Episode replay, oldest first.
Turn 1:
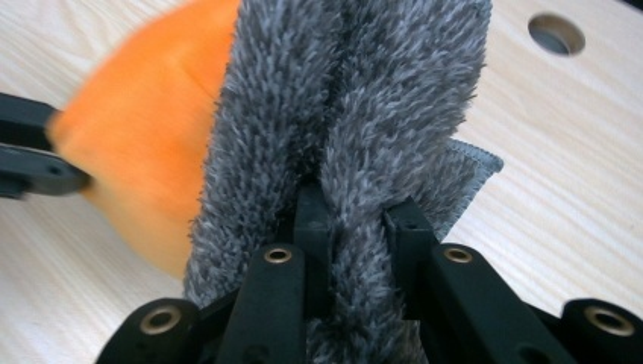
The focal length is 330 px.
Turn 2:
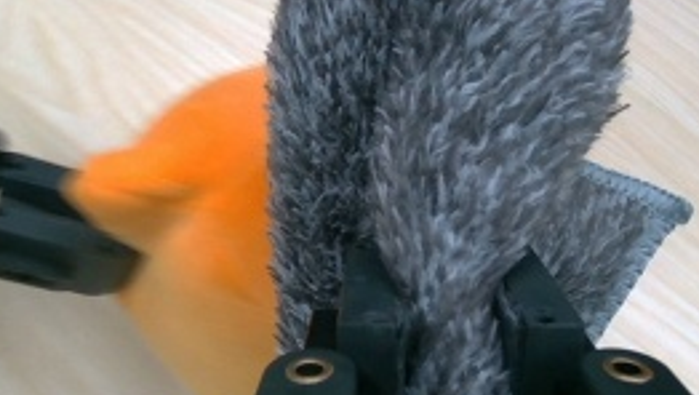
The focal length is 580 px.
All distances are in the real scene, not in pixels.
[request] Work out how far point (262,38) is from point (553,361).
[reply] 29.2 centimeters
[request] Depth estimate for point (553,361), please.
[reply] 7.4 centimeters
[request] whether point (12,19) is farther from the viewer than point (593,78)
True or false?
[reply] true
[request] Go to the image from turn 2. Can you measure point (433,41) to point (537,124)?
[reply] 1.9 centimeters
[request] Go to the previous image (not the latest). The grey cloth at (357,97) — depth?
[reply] 8.1 centimeters
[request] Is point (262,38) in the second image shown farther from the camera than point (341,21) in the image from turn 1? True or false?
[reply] true
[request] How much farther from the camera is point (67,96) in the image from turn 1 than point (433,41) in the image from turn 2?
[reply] 13.6 centimeters
